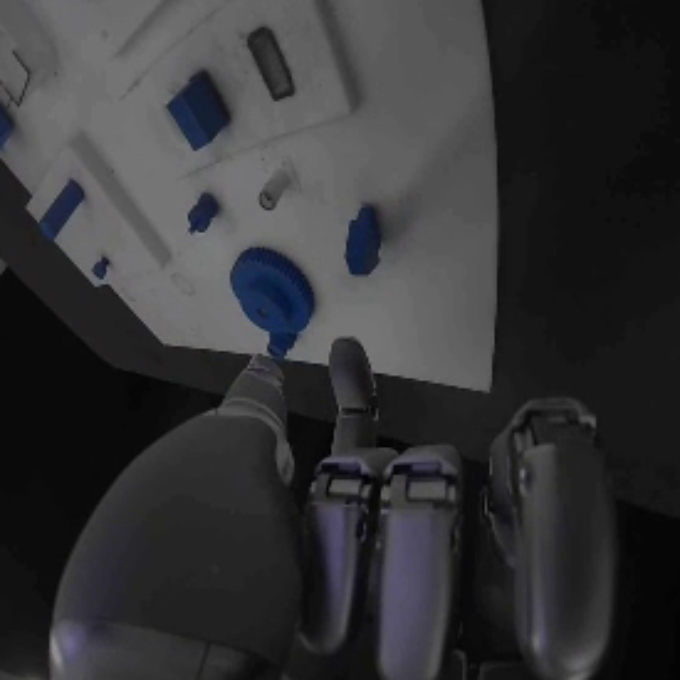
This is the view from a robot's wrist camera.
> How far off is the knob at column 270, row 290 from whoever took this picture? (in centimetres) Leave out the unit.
21.1
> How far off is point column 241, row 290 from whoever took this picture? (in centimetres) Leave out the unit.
22.6
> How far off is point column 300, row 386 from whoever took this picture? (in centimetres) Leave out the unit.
35.2
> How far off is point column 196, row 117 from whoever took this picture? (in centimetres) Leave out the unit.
12.5
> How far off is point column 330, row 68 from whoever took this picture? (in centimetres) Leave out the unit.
11.2
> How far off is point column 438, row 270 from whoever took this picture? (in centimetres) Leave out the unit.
17.1
